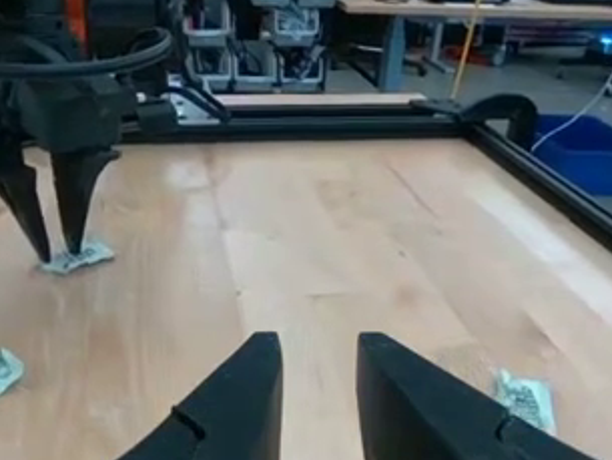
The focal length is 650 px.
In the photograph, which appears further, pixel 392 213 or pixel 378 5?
pixel 378 5

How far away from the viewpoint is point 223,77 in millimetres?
2192

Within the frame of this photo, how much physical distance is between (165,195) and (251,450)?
521mm

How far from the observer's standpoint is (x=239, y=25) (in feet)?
7.24

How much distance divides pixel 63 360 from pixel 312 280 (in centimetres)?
17.8

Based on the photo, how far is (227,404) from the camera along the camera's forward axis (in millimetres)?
76

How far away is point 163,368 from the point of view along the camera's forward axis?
0.36 m

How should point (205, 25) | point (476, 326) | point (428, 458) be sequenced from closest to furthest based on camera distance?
point (428, 458)
point (476, 326)
point (205, 25)

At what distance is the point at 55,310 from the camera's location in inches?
15.76

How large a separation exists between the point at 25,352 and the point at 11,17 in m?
0.19

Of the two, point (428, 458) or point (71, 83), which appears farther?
point (71, 83)

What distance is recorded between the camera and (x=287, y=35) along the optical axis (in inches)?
85.56

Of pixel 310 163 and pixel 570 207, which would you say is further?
pixel 310 163

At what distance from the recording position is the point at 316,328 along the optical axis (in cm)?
40.7

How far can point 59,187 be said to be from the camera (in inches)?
16.35

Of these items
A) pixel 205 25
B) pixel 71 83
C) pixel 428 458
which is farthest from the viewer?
pixel 205 25

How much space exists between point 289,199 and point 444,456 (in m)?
0.51

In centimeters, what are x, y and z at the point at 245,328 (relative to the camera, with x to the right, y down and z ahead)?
(-3.8, 6.1, 40.1)

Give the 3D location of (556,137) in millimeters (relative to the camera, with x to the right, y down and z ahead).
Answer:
(1063, -393, 2880)

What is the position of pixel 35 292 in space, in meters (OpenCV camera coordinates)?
(-0.180, 0.041, 0.417)

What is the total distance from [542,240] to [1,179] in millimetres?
410

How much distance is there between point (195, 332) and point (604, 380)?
0.785 feet

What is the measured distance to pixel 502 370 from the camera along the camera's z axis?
0.38 m
